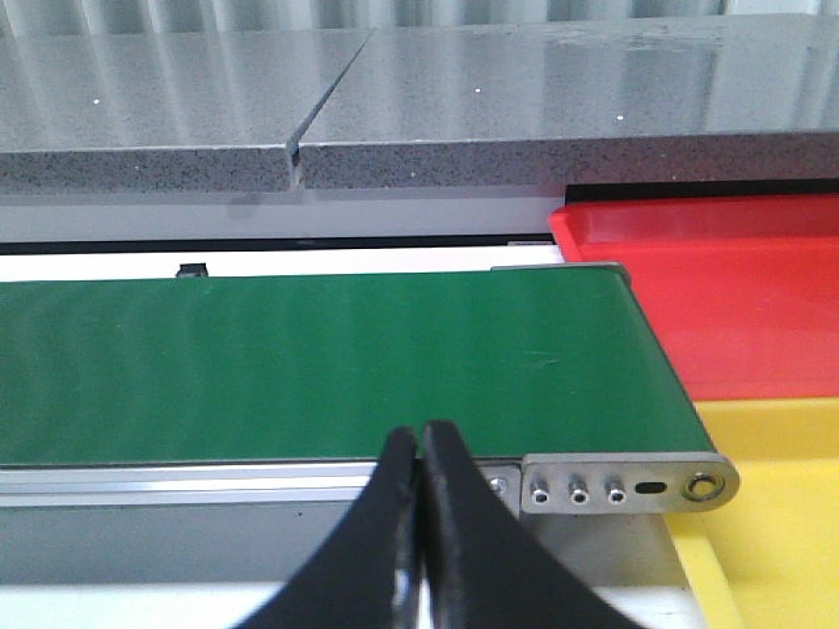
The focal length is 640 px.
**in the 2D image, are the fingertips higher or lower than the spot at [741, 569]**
higher

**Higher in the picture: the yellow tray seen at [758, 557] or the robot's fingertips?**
the robot's fingertips

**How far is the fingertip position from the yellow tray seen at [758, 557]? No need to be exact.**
~24cm

